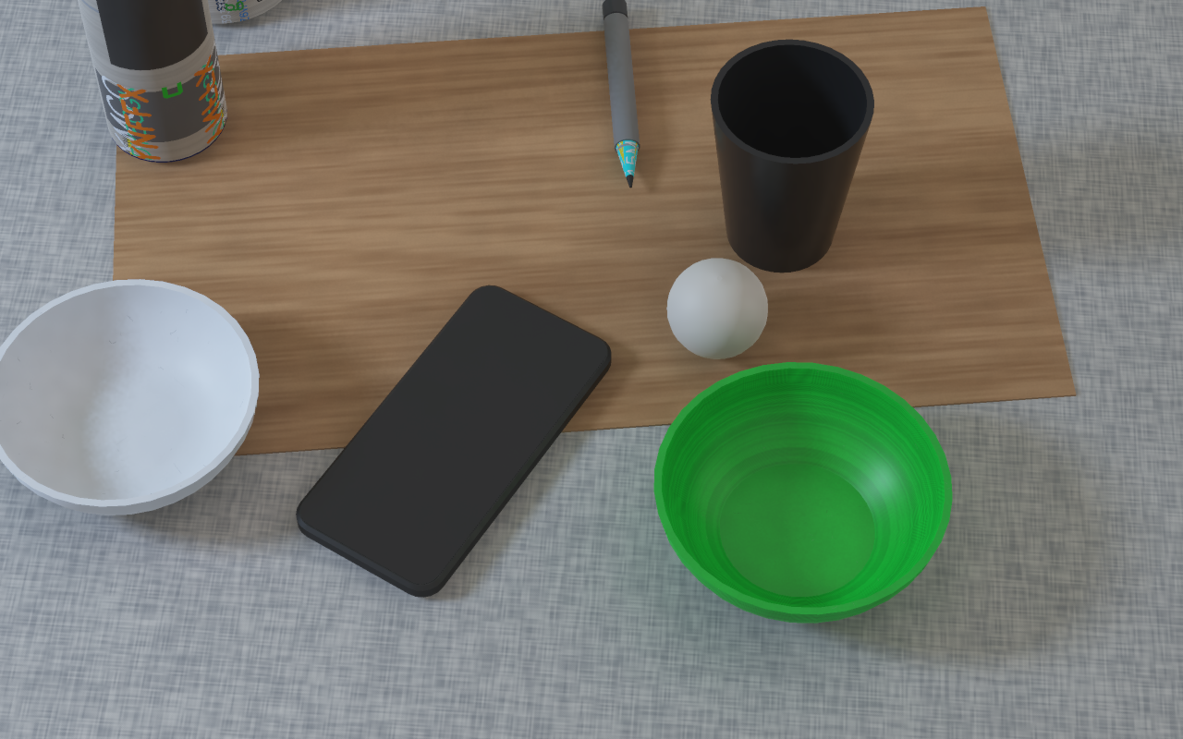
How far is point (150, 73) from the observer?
1080 mm

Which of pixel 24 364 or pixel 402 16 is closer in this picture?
pixel 24 364

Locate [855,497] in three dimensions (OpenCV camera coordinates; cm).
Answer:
(10.6, 5.1, 103.0)

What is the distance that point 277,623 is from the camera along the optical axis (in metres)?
1.002

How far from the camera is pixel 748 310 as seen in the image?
41.10 inches

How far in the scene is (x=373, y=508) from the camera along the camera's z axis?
1.021m

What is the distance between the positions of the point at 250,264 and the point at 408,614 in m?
0.187

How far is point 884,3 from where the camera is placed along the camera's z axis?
1.188 m

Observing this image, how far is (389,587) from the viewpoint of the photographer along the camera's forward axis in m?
1.011

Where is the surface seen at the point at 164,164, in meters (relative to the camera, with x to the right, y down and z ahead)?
(-0.188, -0.090, 1.132)

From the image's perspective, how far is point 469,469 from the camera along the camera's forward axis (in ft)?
3.383

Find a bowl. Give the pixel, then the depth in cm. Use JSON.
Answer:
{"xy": [125, 396], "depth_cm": 105.7}

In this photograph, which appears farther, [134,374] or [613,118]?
[613,118]

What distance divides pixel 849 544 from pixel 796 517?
0.024m

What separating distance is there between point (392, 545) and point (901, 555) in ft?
0.655

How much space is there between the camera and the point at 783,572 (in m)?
1.010

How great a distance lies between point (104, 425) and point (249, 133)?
0.542 feet

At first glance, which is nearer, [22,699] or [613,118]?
[22,699]
